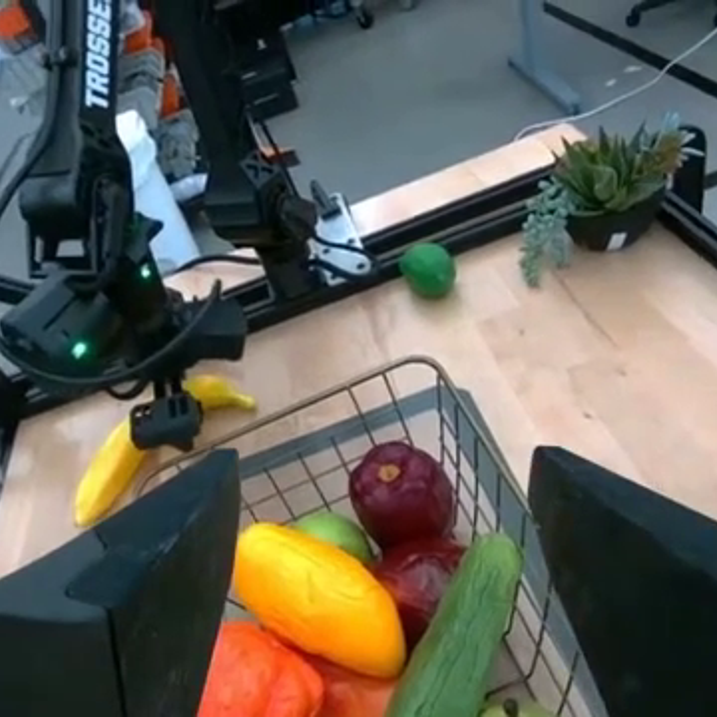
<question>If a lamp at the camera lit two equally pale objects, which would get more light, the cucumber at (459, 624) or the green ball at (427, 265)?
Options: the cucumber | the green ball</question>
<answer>the cucumber</answer>
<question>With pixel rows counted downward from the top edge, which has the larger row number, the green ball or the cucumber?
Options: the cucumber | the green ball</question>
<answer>the cucumber</answer>
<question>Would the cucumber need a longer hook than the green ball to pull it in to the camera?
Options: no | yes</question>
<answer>no</answer>
